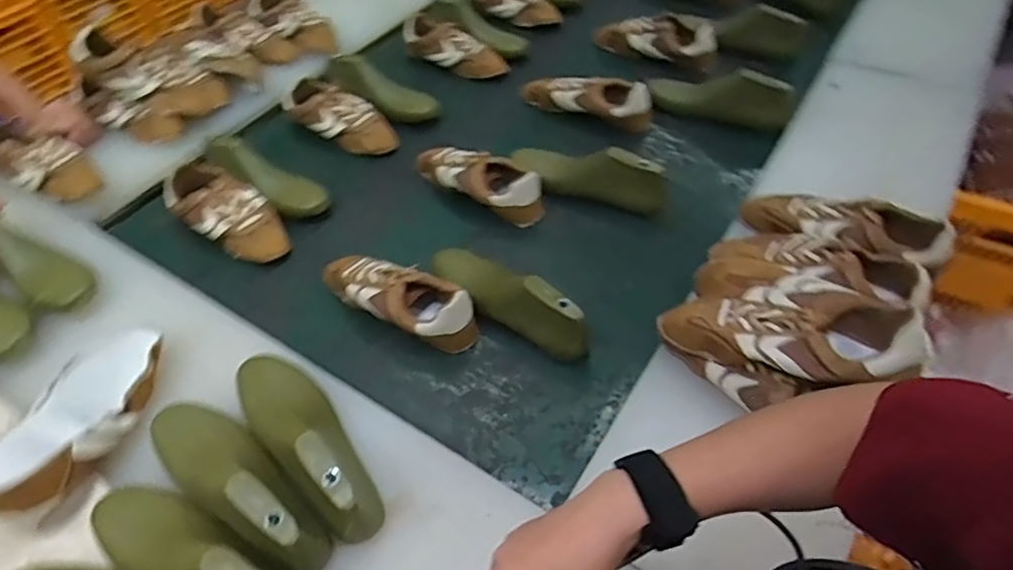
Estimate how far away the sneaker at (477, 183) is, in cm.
98.5
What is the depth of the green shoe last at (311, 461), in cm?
63.1
